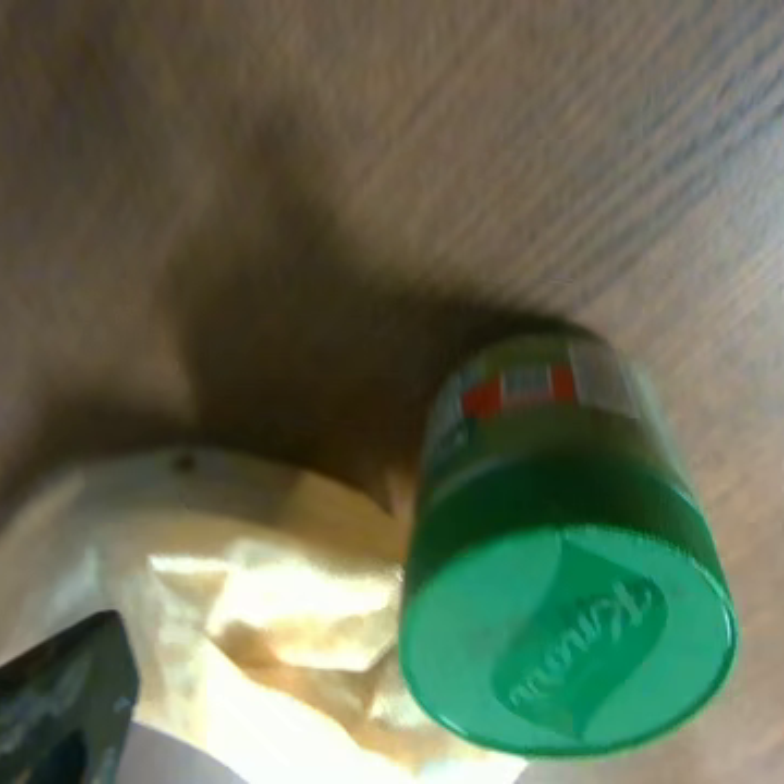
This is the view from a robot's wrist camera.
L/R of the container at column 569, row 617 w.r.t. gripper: right
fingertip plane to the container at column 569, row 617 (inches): 1
